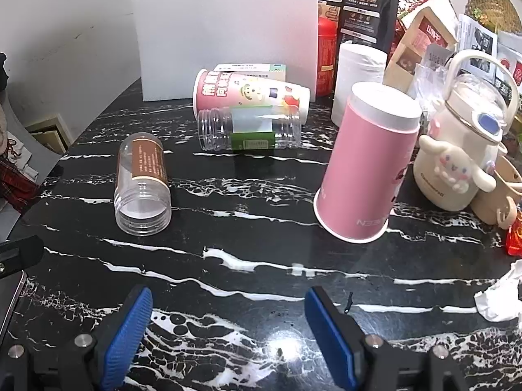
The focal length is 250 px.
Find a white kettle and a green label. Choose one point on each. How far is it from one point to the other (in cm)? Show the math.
White kettle: pixel (443, 174), depth ≈ 19.5 cm
Green label: pixel (260, 139), depth ≈ 30.2 cm
Difference in the image plane ≈ 19.8 cm
Depth difference = 30.2 - 19.5 = 10.7 cm
Straight-line distance = √(difference in the image plane² + depth difference²) = √(19.8² + 10.7²) = 22.5 cm
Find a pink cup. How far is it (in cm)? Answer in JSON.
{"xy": [353, 200], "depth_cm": 20.3}
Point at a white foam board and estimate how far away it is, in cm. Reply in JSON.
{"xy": [205, 22], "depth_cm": 34.5}
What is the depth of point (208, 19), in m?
0.34
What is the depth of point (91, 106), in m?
0.75
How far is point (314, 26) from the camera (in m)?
0.30
